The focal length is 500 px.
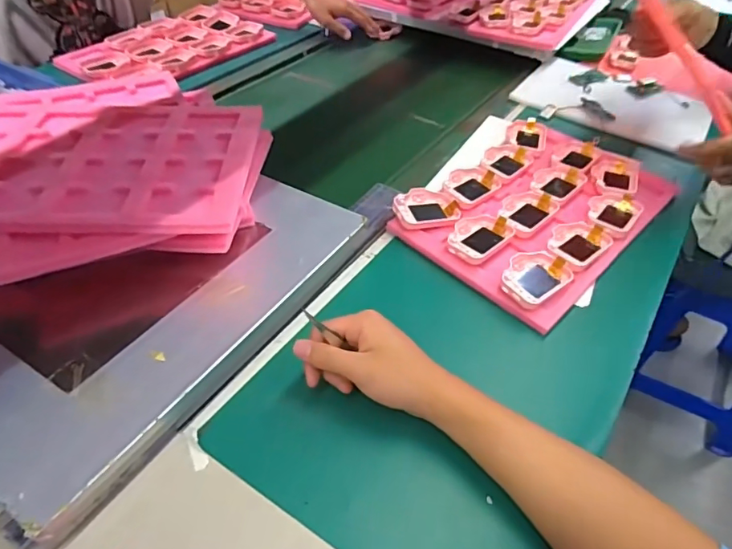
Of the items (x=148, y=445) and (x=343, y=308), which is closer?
(x=148, y=445)

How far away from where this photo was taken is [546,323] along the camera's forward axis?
536 millimetres

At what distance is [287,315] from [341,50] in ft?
2.521

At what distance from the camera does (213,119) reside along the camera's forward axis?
617 millimetres

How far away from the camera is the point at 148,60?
936 mm

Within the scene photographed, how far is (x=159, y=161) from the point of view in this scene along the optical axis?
1.798 ft

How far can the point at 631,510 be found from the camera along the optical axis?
34.5 centimetres

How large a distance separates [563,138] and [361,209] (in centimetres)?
35.7

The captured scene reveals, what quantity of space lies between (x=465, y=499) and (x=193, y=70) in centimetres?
86.4

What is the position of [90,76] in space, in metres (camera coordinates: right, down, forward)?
(-0.492, -0.353, 0.898)

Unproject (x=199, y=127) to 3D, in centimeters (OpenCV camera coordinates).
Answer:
(-19.8, -17.5, 59.9)

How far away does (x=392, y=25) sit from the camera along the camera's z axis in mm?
1133

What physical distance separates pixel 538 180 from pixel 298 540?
537mm

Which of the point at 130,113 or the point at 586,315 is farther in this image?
the point at 130,113

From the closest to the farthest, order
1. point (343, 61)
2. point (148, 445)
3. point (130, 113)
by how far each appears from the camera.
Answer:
point (148, 445) → point (130, 113) → point (343, 61)

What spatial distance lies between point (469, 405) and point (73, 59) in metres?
0.976

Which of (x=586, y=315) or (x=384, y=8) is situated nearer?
(x=586, y=315)

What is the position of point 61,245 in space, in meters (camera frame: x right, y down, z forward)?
(-0.285, -0.027, 0.471)

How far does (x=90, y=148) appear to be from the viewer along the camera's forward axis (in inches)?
22.21

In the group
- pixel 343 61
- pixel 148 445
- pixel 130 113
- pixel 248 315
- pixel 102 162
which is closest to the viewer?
pixel 148 445

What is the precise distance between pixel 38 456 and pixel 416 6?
105.4cm

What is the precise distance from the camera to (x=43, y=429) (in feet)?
1.281

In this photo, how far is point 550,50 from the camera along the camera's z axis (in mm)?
972
